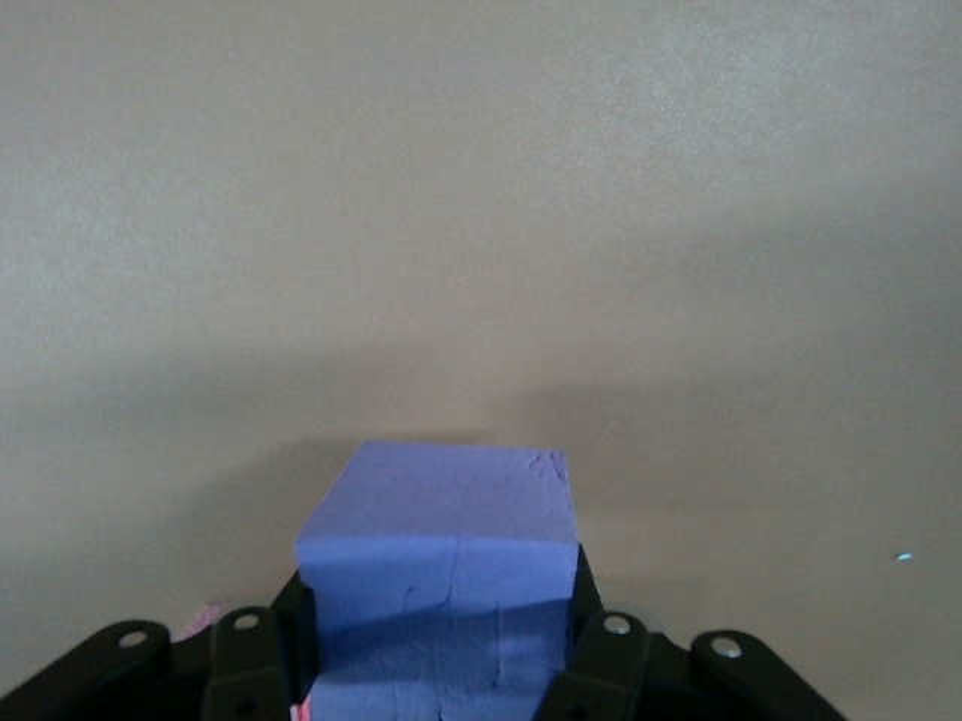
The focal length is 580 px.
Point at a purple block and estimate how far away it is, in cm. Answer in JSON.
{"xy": [436, 555], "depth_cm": 12.7}
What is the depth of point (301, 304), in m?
0.24
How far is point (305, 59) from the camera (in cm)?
22.1
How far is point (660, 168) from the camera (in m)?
0.23
